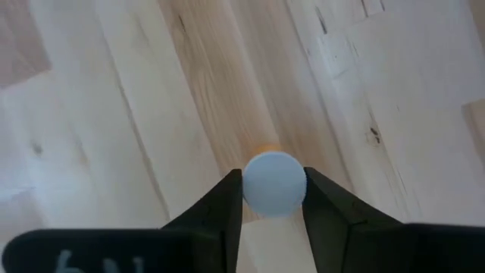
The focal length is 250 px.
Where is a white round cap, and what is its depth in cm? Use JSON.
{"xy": [273, 174], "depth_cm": 9.6}
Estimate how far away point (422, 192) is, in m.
0.154
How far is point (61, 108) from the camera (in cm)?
17.5
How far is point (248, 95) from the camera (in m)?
0.161
